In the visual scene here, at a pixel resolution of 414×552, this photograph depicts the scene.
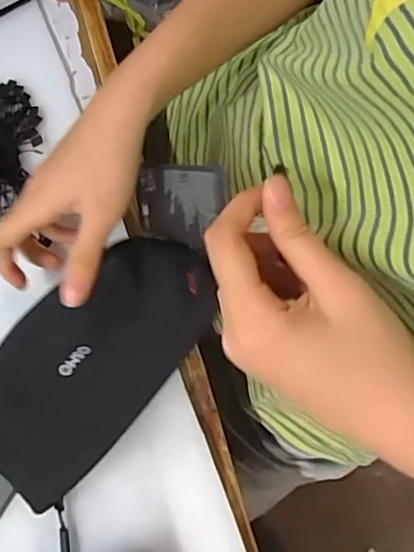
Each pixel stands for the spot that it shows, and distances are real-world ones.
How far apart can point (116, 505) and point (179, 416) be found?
0.073 meters

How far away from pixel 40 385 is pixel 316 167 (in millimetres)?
220

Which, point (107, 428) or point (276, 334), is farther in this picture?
point (107, 428)

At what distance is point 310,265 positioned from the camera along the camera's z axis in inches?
9.70

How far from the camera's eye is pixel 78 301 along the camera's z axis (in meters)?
0.309

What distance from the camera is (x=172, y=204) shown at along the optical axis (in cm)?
32.8

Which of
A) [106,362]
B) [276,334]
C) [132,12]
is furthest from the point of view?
[132,12]

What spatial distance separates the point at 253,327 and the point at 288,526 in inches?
17.07

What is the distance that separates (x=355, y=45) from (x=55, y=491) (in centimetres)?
32.4

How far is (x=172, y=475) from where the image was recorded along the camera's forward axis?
398mm

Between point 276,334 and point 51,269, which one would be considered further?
point 51,269

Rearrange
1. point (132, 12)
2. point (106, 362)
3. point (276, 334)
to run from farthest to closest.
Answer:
point (132, 12), point (106, 362), point (276, 334)

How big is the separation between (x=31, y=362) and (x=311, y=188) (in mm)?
208

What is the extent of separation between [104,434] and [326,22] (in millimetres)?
281

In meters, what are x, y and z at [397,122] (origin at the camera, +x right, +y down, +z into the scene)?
(0.086, -0.074, 0.251)

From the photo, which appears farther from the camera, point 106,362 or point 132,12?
point 132,12

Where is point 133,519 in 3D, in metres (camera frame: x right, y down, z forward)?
(-0.056, 0.161, 0.393)

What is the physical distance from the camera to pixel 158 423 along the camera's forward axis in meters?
0.395

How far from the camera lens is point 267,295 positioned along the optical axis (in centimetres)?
23.4

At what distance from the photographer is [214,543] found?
40.2 cm

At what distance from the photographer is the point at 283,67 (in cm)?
30.9

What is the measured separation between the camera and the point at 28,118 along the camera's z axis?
38.4 centimetres

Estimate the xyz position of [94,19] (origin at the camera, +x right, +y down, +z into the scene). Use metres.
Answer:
(-0.097, -0.226, 0.410)
